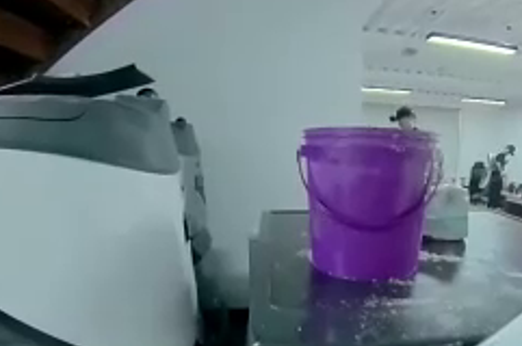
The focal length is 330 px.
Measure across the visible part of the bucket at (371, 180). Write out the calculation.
Physical size ~ 12.6 cm
Opposite edges: (310, 204), (425, 204)
Size in the image = 425 - 310 = 115 px
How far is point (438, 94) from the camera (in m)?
4.267
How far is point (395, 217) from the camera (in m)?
0.336
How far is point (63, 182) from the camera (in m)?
0.318
